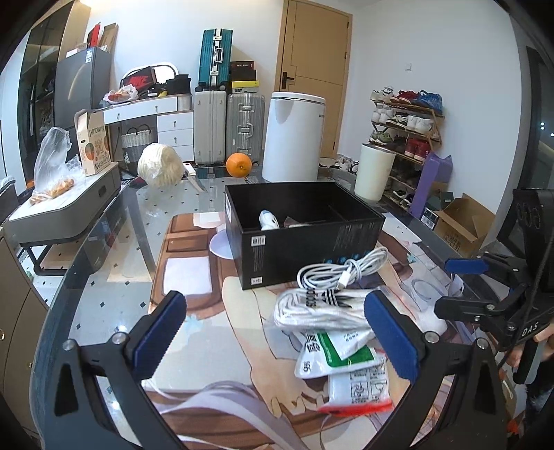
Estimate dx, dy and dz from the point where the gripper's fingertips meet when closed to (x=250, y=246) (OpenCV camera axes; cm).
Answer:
(-2.3, -2.0, 5.8)

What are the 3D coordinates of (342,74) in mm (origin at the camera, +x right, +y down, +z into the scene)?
(836, -1960, 2055)

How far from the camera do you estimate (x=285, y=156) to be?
46.9cm

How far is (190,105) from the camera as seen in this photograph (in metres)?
1.584

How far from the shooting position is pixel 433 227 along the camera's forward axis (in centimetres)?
116.8

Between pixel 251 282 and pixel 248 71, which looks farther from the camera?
pixel 248 71

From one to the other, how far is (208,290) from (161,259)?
84mm

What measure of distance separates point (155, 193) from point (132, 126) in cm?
202.5

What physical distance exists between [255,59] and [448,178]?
2.198 m

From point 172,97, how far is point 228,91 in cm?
51.4

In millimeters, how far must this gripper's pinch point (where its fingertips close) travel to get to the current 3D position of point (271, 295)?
93

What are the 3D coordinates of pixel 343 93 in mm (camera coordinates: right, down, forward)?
(859, -1742, 2225)

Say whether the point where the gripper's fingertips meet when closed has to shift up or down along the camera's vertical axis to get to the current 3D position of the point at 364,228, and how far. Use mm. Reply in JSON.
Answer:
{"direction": "up", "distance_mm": 36}

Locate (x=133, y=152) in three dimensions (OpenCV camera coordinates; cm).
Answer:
(-137.1, -75.0, 161.5)

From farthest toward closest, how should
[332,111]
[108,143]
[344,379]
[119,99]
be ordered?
[332,111] → [108,143] → [119,99] → [344,379]

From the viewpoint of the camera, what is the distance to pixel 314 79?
204.9 centimetres

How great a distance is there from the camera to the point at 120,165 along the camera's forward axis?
175.5 cm

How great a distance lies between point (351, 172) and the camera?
2.026 meters

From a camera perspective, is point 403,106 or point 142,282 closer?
point 142,282

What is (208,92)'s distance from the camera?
58.77 inches

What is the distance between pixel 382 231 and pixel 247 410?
0.348 m

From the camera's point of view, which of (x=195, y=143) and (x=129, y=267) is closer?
(x=129, y=267)

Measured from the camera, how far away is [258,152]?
1.939 m

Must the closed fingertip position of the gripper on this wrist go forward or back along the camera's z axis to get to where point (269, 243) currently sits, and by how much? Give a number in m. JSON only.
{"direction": "forward", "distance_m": 0.064}

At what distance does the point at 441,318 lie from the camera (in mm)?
117

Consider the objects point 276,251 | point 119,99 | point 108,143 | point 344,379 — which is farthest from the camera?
point 108,143

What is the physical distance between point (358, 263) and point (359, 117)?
248.7cm
